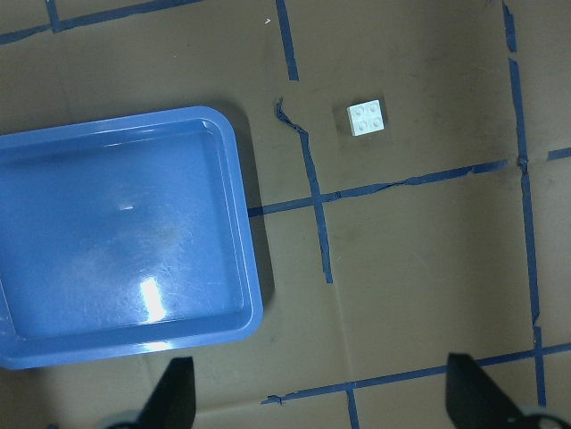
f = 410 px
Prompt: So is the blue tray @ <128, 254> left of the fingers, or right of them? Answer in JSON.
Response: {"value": "left"}

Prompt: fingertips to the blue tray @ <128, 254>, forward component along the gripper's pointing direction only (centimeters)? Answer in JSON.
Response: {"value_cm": 32.8}

